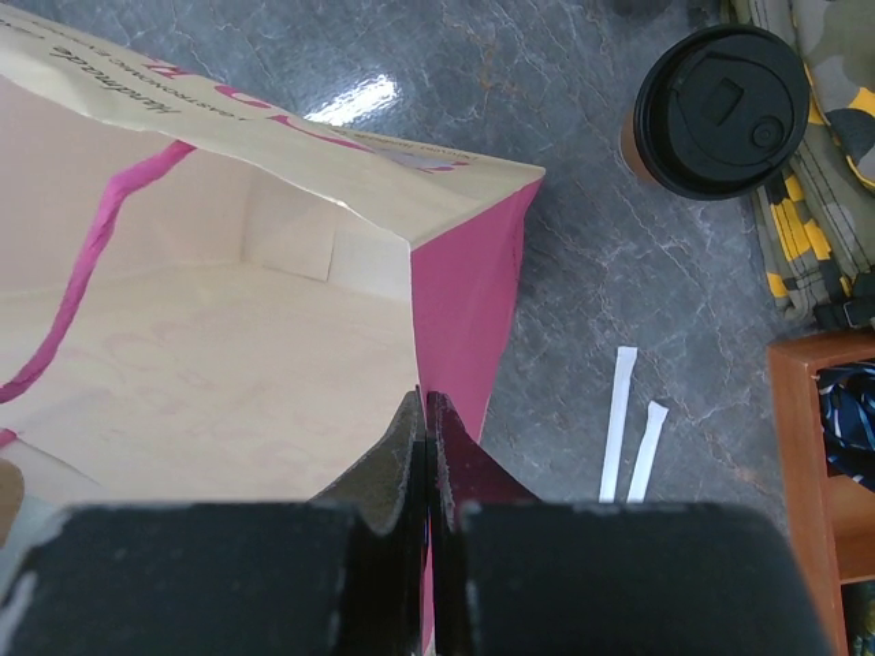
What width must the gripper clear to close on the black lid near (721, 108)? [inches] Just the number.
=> 3.3
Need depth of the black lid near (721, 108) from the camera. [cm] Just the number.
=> 27.4
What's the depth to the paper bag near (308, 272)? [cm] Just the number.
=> 36.6
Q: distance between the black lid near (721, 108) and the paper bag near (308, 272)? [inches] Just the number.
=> 10.4
